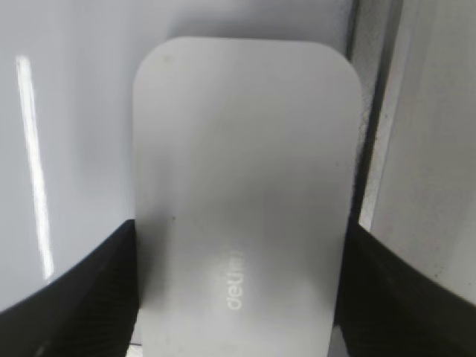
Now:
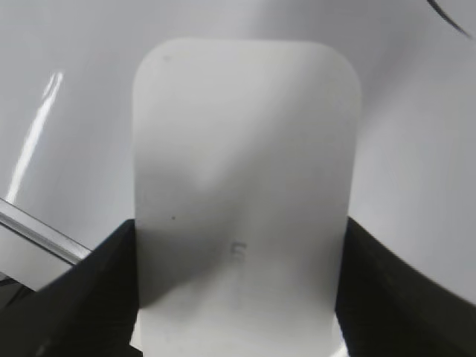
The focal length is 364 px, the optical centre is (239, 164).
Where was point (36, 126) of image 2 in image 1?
out of view
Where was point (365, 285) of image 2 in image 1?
on the gripper
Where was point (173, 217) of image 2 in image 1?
moved
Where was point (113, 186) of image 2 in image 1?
out of view
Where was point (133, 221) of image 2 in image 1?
on the gripper
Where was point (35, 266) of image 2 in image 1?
out of view
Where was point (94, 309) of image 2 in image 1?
on the gripper
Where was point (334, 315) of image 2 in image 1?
moved
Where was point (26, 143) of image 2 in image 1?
out of view
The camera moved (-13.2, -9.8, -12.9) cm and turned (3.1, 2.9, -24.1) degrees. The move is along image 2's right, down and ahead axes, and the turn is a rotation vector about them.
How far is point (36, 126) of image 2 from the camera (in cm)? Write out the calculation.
Same point in image 1: out of view, so can't triangulate
Depth ≈ 27.5 cm
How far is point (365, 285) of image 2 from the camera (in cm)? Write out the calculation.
Same point in image 1: it moves with the camera, so can't triangulate
Depth ≈ 9.1 cm
